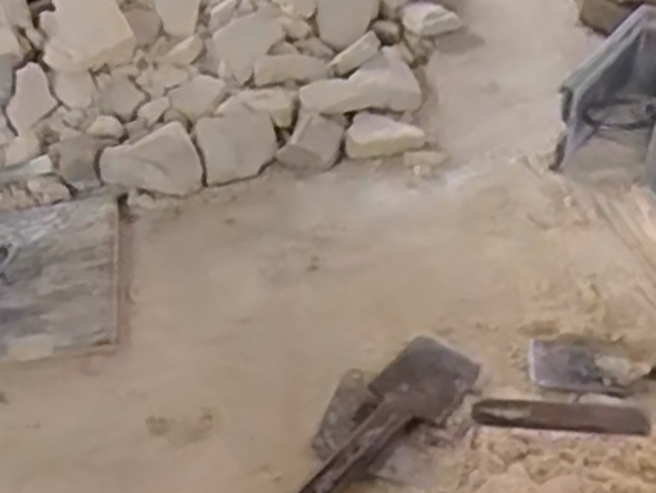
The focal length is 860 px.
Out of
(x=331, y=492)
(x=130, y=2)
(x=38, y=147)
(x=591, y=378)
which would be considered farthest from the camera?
(x=130, y=2)

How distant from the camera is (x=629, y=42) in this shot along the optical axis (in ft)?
3.497

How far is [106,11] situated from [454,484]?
785mm

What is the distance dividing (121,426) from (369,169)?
17.69 inches

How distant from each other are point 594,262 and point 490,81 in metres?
0.381

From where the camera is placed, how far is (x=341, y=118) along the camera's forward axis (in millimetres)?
1102

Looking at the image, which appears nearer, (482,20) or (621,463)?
(621,463)

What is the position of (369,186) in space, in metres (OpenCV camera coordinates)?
(0.050, -0.073, 1.048)

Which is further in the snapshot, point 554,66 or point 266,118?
point 554,66

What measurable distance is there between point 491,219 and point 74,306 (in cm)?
47.0

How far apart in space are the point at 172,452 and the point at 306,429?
4.86 inches

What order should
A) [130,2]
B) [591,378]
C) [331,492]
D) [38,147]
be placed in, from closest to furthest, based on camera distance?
[331,492], [591,378], [38,147], [130,2]

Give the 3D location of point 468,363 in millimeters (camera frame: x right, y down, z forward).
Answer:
(133, 111, 828)

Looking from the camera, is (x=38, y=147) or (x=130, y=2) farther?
(x=130, y=2)

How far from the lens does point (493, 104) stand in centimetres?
115.5

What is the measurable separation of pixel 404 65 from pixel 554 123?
0.729ft

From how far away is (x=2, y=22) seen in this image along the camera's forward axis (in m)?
1.152

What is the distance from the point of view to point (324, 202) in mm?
1024

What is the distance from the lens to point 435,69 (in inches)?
48.53

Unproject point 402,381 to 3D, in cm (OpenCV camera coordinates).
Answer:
(7.0, 12.6, 81.0)

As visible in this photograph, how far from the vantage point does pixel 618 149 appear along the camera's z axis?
1.050m

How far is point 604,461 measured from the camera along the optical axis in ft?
2.397

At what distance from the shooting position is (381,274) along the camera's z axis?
924 mm
